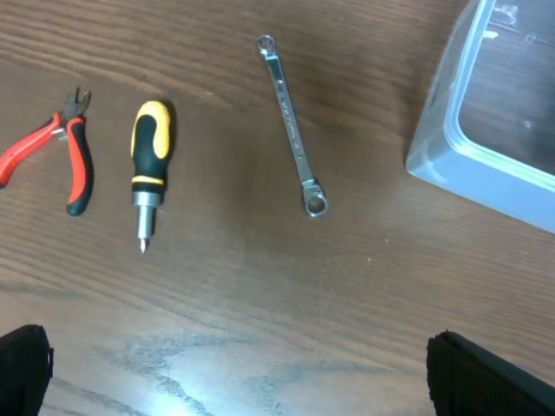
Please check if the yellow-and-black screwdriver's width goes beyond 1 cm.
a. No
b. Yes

b.

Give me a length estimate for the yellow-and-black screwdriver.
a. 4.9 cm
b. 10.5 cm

b.

